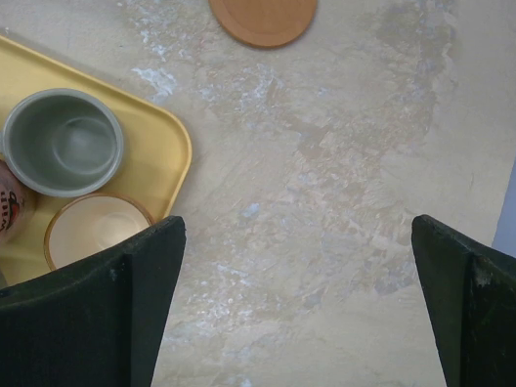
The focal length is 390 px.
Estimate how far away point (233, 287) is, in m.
0.320
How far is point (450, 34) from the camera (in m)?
0.364
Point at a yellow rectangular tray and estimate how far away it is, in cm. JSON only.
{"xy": [15, 71], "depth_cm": 26.8}
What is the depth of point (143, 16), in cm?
29.1
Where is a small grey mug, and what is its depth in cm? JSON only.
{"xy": [61, 142], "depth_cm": 27.0}
